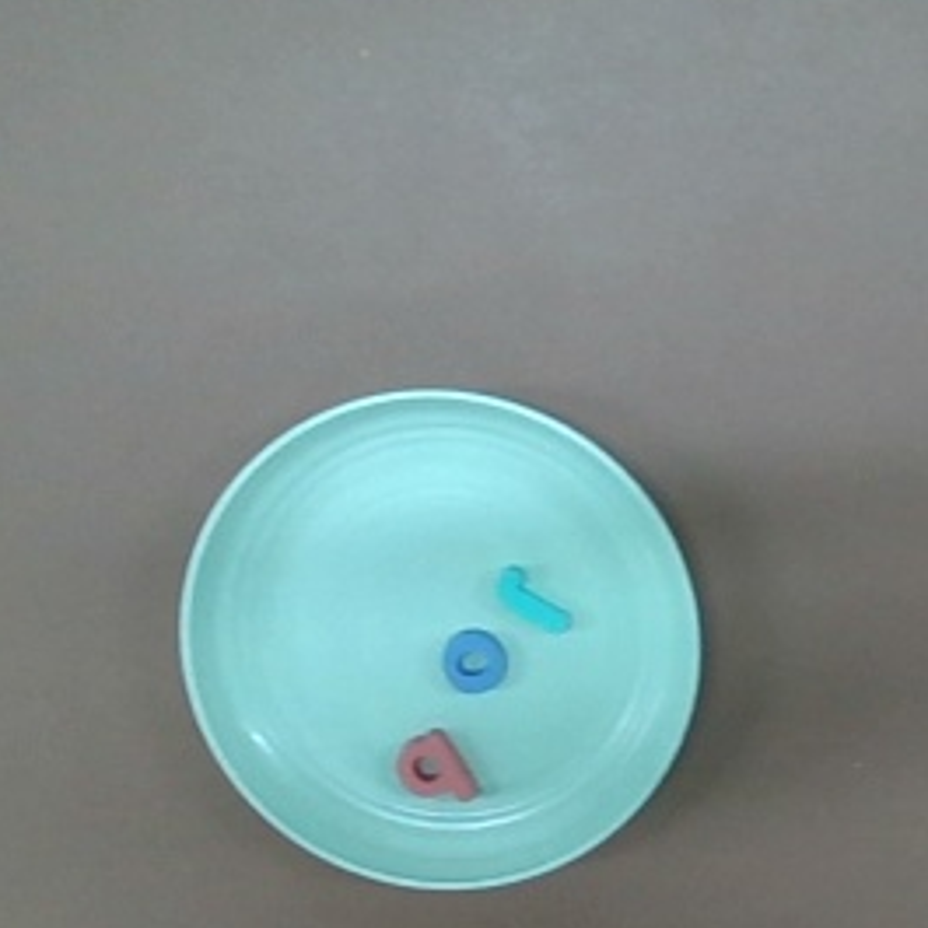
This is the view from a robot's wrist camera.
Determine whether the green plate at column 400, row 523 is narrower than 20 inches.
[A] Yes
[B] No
[A] Yes
